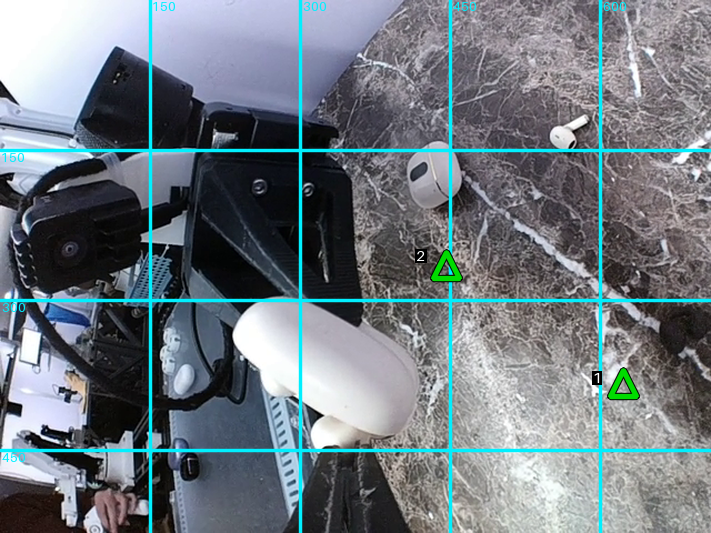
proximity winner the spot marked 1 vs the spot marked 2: The spot marked 1.
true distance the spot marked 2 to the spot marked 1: 15 centimetres.
